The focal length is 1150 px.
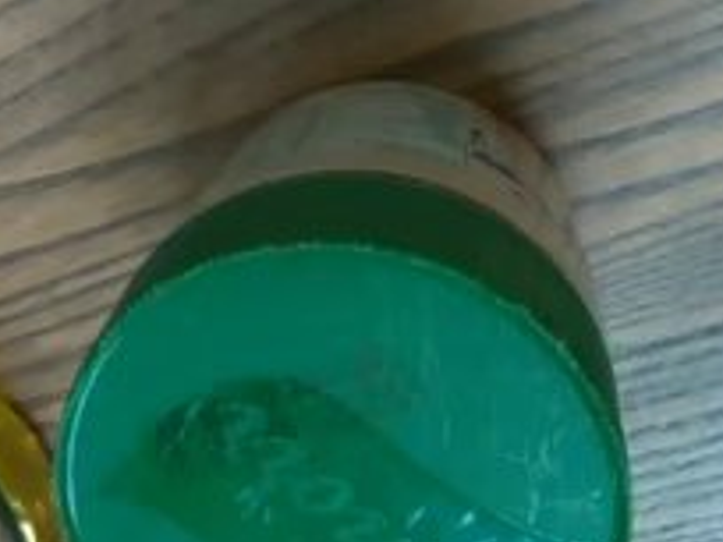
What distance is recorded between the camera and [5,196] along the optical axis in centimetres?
21.0

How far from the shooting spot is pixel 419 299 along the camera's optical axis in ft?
0.397

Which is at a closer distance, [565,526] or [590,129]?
[565,526]

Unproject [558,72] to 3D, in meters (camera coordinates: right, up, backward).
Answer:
(0.032, 0.033, -0.194)

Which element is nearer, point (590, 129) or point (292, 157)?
point (292, 157)

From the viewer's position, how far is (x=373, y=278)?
121 mm

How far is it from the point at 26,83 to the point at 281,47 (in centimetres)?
4.7

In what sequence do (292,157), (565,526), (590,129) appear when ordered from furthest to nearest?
1. (590,129)
2. (292,157)
3. (565,526)

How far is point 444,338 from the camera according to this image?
12.2 cm

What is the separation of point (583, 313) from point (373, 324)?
27 mm

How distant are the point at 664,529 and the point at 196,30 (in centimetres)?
12.7

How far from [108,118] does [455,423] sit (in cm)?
10.5

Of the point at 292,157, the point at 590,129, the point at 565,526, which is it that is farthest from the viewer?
the point at 590,129

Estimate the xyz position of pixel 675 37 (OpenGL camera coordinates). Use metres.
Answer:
(0.050, 0.038, -0.191)

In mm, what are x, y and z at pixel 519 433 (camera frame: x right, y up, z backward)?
(17, -17, -125)

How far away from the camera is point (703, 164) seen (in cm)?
19.8

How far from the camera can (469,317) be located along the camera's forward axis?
121 mm

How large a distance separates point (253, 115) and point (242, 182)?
0.192 ft

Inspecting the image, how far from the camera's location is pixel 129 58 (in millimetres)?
199

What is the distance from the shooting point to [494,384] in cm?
12.3

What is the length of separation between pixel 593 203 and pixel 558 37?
2.9cm

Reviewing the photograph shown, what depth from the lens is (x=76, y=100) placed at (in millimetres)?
203
